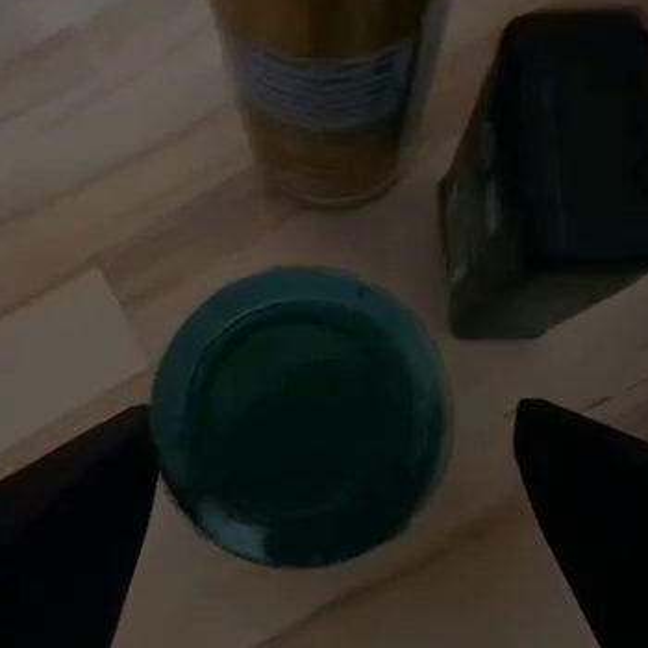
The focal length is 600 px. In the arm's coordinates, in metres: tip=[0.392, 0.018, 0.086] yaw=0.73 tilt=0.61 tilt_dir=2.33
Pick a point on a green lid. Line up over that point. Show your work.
Green lid: at (300, 413)
Spot straight below the gripper: (341, 424)
Gap right in the image: about -0.007 m
Gap up in the image: about 0.000 m
Image right, in the arm's axes = (cos(yaw), sin(yaw)) = (cos(0.73), sin(0.73)) = (0.745, 0.667)
Image up, in the arm's axes = (-sin(yaw), cos(yaw)) = (-0.667, 0.745)
Move = gap right * image right + gap up * image up = -0.007 * (0.745, 0.667) + 0.000 * (-0.667, 0.745) = (-0.005, -0.005) m
Target = tip + move = (0.392, 0.018) + (-0.005, -0.005) = (0.387, 0.013) m
Length of the move = sqrt((-0.005)^2 + (-0.005)^2) = 0.007 m
Lined up before the move (within 0.02 m)? 0.007 < 0.02, so yes
